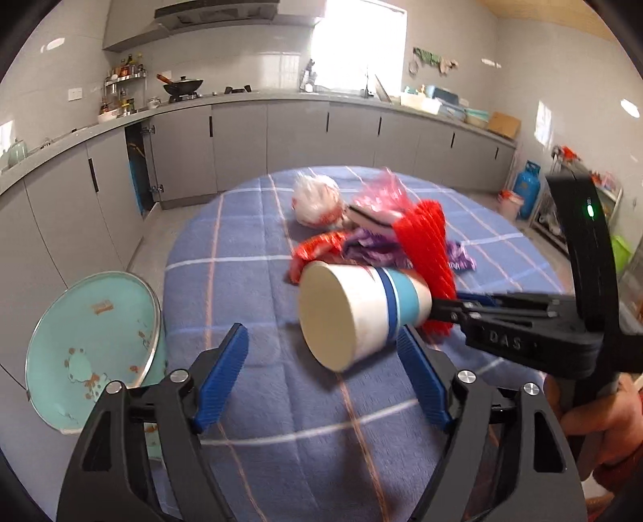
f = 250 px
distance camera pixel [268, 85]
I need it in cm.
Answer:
170.6 centimeters
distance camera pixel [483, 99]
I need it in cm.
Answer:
217.5 centimeters
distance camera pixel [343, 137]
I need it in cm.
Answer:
168.0 centimeters
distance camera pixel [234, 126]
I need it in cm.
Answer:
141.0 centimeters
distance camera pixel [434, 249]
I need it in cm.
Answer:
17.3 centimeters
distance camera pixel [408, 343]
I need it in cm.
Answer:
9.6 centimeters
